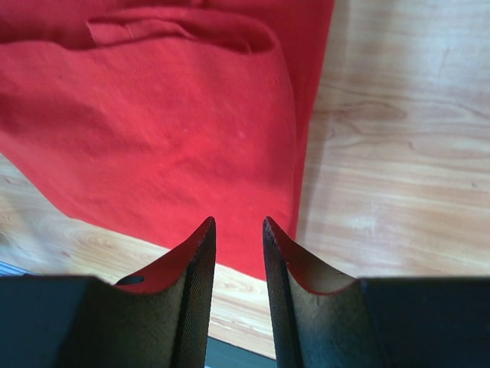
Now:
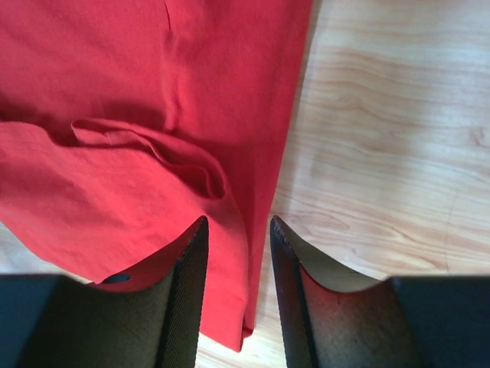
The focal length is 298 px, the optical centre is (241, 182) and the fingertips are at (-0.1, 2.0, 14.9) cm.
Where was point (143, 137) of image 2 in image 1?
[169, 21]
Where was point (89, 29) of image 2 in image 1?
out of view
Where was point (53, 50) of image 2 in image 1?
out of view
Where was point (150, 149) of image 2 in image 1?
[178, 32]
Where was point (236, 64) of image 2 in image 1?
out of view
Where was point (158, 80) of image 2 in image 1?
out of view
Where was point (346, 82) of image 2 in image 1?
out of view
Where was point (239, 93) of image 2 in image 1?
out of view
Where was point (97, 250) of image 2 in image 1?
[123, 193]
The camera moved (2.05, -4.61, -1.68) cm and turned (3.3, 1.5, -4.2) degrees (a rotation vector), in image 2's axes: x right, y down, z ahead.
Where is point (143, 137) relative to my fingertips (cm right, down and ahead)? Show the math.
Same point in image 1: (169, 21)
Lens distortion: small
Corrected for the turn = (169, 21) rotated by (-3.3, -1.5, 4.2) degrees = (174, 37)
Parallax in y = 37 - 137 = -100 px
Pixels from centre = 37 - 182 = -145 px
Depth = (focal length · move down - pixels from centre · move ahead) / parallax = (298 · (-4.61) - (-145) · (-1.68)) / (-100) = (-1373.78 - 243.6) / (-100) = -1617.38 / (-100) = 16.2 cm
Right of the camera = (x - centre x) · depth / focal length = (143 - 241) · 16.2 / 298 = -5.3 cm
Down from the camera = (y - centre y) · depth / focal length = (137 - 182) · 16.2 / 298 = -2.4 cm
From the fingertips = (right, down, depth) - fingertips = (-5.3, -2.4, 16.2) - (-0.1, 2.0, 14.9) = (-5.2, -4.4, 1.3) cm
Between the fingers? no
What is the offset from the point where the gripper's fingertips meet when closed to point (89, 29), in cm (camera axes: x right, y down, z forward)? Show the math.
Same point in image 1: out of view, so can't triangulate
Depth ≈ 15.3 cm
Right of the camera ≈ -7.9 cm
Down from the camera ≈ -8.0 cm
From the fingertips = (right, down, depth) - fingertips = (-7.9, -8.0, 15.3) - (-0.1, 2.0, 14.9) = (-7.8, -10.0, 0.4) cm
Between the fingers? no
